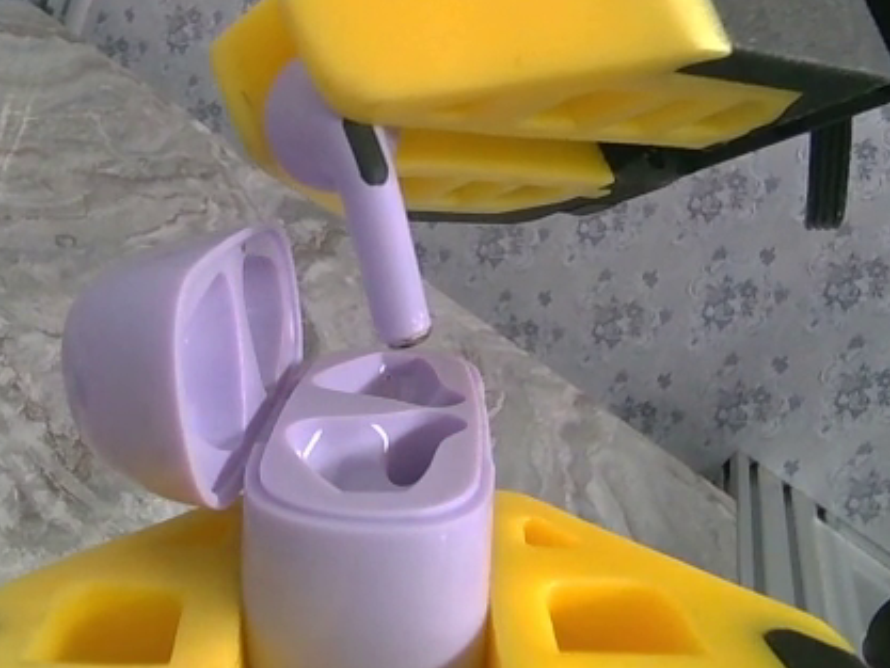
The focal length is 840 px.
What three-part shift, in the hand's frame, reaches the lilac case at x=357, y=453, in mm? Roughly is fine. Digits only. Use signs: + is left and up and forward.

[1, 20, -9]

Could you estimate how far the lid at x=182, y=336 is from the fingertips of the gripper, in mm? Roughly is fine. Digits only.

40

